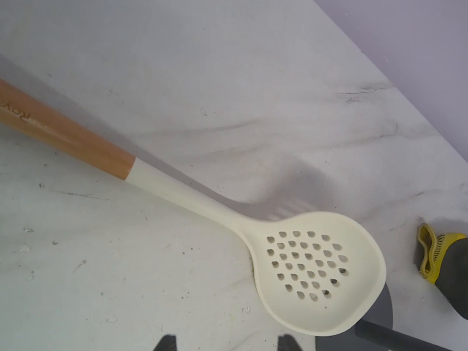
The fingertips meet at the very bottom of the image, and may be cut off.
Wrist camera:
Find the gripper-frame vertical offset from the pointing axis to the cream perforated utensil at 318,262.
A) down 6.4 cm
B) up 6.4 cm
A)
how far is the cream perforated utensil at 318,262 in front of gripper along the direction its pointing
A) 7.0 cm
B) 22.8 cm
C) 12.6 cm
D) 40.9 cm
C)
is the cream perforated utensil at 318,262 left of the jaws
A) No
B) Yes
A)
